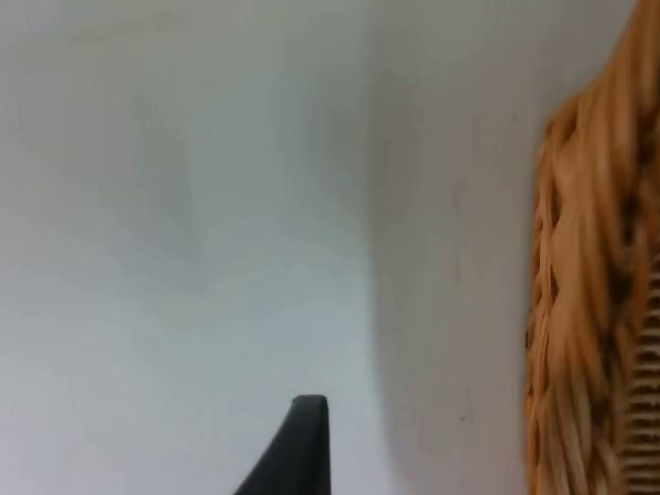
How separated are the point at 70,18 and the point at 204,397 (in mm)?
103

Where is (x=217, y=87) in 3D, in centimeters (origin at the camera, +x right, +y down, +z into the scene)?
(-2.8, -4.0, 16.3)

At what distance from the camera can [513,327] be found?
0.654 ft

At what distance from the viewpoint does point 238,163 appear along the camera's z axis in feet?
0.555

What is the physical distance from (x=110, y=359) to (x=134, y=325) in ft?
0.037

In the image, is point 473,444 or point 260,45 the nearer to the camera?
point 260,45

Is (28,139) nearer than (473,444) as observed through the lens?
Yes

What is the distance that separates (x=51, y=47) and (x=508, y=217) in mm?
127

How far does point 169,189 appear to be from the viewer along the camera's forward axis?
0.548 ft

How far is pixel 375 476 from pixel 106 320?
9.4cm

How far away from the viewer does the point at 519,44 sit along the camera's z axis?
0.177 metres

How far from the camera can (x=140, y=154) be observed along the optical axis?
163 mm

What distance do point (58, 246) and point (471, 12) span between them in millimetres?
121

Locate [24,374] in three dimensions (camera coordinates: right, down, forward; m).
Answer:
(-0.079, 0.033, 0.171)

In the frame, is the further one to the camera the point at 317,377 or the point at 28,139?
the point at 317,377

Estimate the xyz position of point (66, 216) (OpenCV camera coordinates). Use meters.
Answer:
(-0.065, -0.008, 0.163)

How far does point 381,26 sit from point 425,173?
4.1 centimetres

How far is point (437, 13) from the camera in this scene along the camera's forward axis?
17.1cm

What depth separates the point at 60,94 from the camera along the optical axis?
0.155 metres

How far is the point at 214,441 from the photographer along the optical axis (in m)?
0.187

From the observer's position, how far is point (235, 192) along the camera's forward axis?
17.1 centimetres
